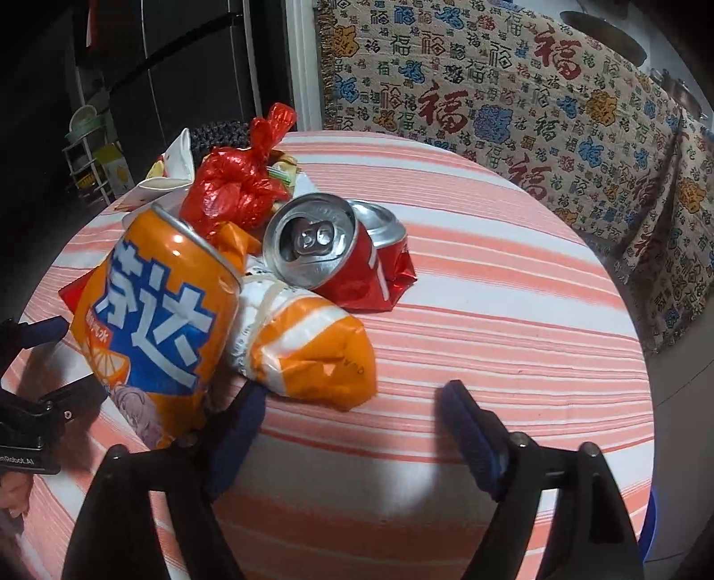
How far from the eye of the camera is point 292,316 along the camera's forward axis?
0.100 meters

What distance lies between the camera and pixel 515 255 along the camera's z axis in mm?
177

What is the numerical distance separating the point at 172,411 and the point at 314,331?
0.060 m

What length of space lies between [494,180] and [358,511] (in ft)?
1.061

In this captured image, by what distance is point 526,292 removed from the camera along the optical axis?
15.4cm

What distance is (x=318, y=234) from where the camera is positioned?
12.8 centimetres

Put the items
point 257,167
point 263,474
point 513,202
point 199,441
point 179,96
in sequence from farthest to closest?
1. point 179,96
2. point 513,202
3. point 257,167
4. point 263,474
5. point 199,441

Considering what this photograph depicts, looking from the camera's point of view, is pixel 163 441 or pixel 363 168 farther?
pixel 363 168

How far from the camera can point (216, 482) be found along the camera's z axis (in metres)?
0.062

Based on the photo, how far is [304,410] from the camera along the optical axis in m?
0.113

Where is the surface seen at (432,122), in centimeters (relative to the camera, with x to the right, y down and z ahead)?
(18.7, -41.9, 51.5)

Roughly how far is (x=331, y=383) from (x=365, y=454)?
0.035 meters

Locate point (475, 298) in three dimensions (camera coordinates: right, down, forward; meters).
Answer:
(0.074, -0.003, 0.152)

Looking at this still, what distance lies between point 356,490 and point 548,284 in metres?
0.178

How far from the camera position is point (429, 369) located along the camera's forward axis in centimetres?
12.5

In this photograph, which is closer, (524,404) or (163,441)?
(163,441)

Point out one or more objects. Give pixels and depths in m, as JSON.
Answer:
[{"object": "orange soda can", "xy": [165, 304], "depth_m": 0.070}, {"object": "patterned fabric", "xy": [513, 103], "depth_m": 0.397}, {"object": "crushed red can", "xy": [348, 254], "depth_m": 0.124}, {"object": "orange-and-white crumpled bag", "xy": [313, 348], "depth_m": 0.097}, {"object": "knotted red plastic bag", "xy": [237, 188], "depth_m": 0.125}]

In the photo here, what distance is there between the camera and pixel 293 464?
9.8cm
